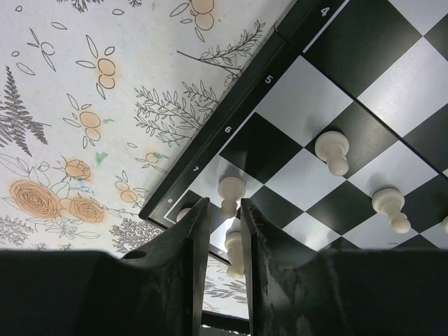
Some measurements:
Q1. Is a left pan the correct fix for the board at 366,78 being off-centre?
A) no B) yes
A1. A

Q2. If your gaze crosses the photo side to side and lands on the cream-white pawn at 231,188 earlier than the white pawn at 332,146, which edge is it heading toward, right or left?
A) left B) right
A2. B

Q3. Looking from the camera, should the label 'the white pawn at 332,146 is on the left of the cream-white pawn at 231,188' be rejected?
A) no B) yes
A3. B

